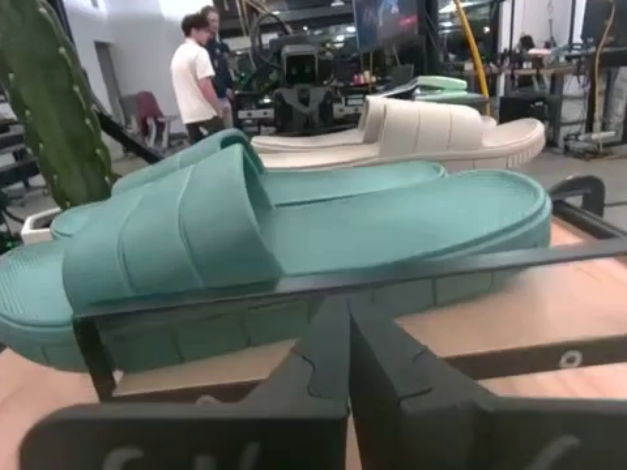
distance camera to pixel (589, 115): 182.0 inches
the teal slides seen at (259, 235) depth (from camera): 5.8 inches
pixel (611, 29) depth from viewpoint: 169.8 inches
